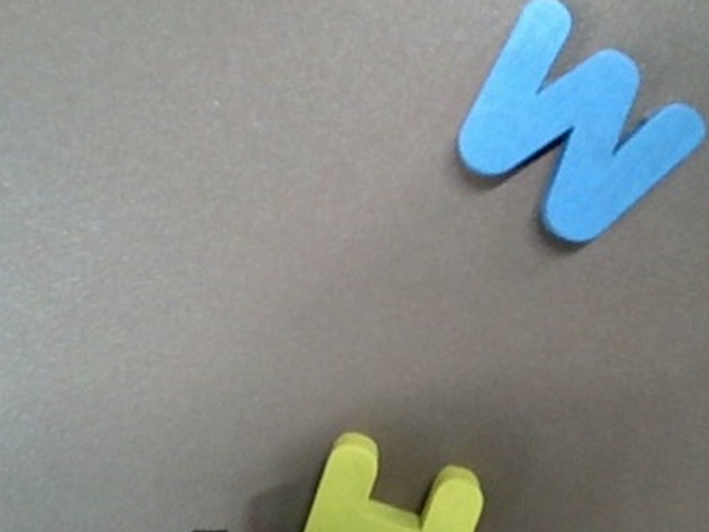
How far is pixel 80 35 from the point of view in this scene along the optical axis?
0.512ft

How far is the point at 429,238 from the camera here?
15.2 cm

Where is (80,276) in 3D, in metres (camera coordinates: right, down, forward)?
(-0.050, 0.002, 0.161)

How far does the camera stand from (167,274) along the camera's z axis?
6.25 inches

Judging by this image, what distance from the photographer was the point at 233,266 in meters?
0.157

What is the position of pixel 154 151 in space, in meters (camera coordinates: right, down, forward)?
(-0.036, -0.021, 0.157)

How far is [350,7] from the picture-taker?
15.0cm

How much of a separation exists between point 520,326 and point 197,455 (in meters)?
0.066

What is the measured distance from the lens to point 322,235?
0.507ft

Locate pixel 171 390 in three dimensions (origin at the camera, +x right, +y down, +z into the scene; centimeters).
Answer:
(-3.4, 2.3, 16.1)

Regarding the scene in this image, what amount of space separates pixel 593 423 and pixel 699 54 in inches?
2.75

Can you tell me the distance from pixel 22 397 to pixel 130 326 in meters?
0.025

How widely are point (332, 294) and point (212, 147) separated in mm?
34

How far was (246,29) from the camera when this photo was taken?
6.00 inches

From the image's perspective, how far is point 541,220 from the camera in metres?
0.150

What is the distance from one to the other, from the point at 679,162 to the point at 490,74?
0.038 meters

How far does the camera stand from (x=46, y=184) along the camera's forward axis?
16.0 cm

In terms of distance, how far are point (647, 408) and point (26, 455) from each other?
0.386 feet
